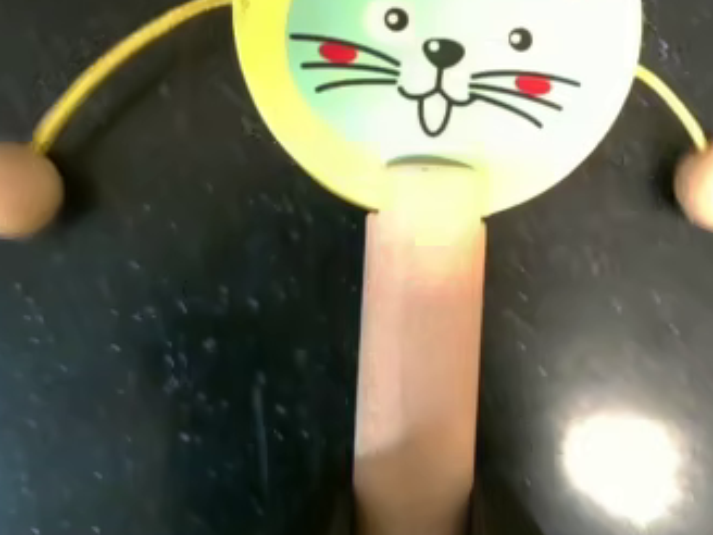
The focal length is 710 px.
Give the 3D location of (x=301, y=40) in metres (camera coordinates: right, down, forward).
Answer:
(-0.006, -0.025, 0.078)

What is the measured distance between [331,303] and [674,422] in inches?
2.01

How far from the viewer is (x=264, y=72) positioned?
0.079m

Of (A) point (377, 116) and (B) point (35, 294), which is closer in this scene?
(A) point (377, 116)

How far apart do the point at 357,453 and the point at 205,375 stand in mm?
26

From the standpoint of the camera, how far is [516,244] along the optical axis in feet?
0.317

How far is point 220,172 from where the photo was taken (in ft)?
0.318

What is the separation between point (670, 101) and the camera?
0.302 feet

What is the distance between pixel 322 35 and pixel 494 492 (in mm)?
56

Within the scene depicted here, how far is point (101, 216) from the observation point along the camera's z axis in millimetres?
98

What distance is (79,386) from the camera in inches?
3.96

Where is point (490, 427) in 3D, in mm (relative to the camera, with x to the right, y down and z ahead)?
(19, 22, 98)

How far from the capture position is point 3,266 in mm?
99

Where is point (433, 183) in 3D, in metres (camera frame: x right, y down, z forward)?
(0.009, -0.009, 0.080)

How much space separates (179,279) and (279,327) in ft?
0.049

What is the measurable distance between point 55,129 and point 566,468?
0.082 m

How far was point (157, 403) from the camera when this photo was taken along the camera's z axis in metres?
0.099

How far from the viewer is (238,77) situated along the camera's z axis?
96 mm
